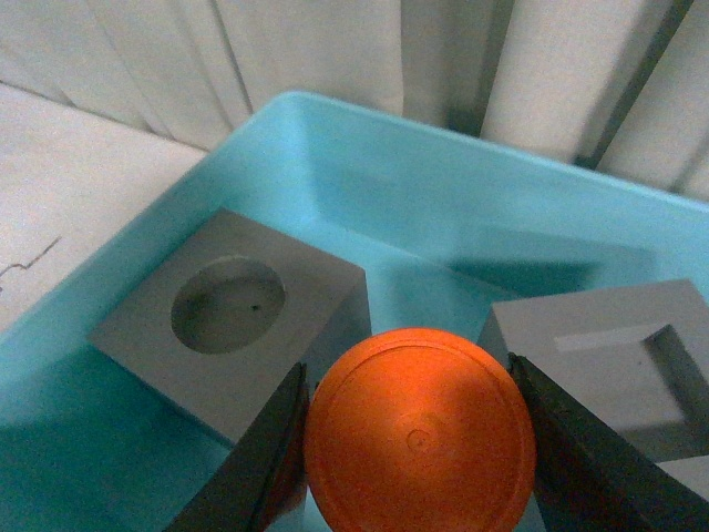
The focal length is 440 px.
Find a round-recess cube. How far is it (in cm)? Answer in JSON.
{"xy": [226, 316], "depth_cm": 19.7}
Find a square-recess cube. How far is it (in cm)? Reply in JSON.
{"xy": [620, 356], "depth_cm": 17.0}
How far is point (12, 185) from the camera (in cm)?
38.8
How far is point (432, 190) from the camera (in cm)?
24.6
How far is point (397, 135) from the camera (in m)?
0.232
